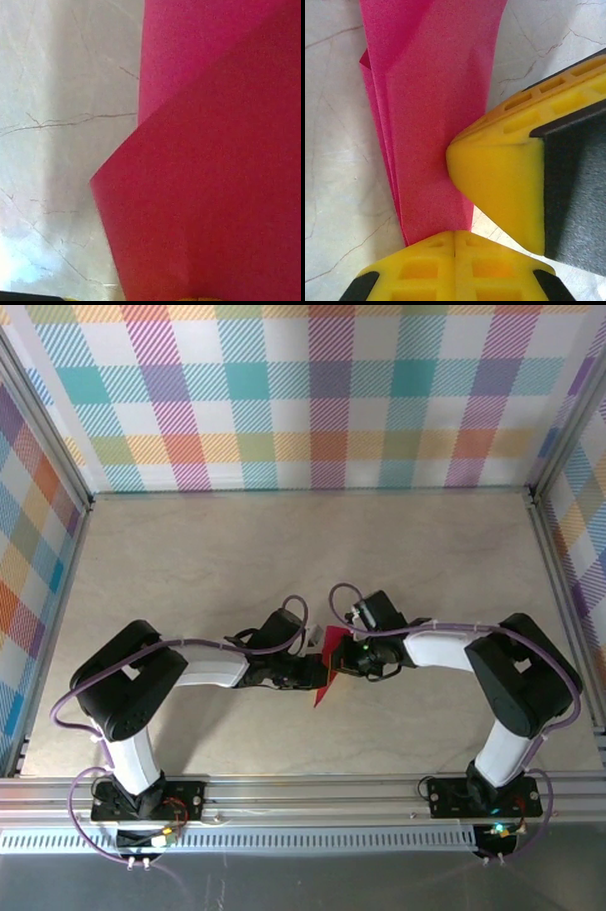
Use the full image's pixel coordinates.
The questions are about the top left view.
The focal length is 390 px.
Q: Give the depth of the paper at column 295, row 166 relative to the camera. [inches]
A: roughly 2.5 inches
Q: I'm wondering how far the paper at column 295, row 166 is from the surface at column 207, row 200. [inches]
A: roughly 0.8 inches
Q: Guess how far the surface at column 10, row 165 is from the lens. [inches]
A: roughly 5.6 inches
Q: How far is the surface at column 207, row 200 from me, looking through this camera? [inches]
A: roughly 3.0 inches
